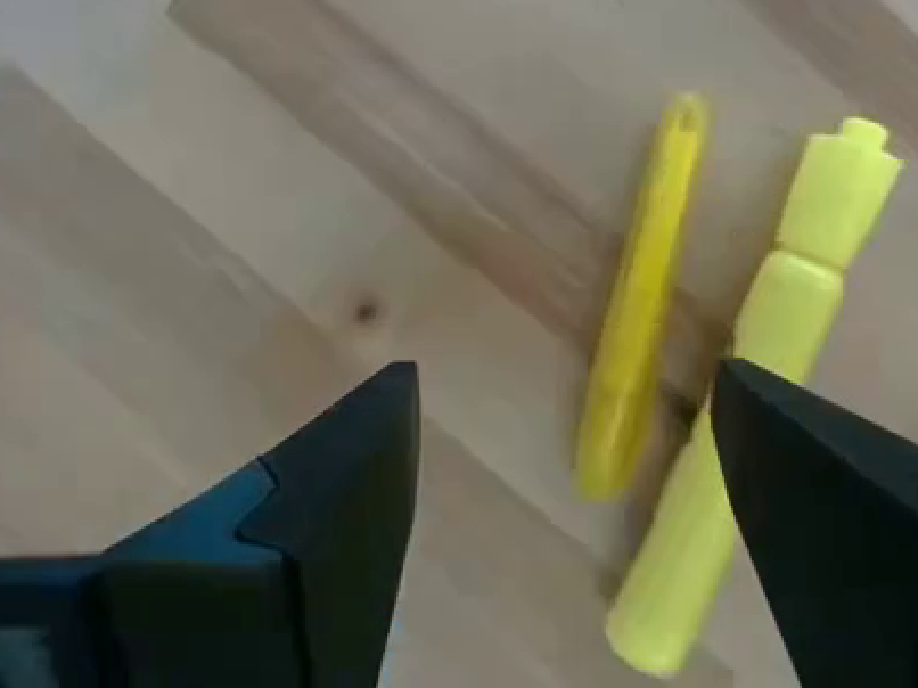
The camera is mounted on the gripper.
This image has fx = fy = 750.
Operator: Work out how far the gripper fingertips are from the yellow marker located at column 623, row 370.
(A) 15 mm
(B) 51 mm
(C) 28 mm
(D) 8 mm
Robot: B
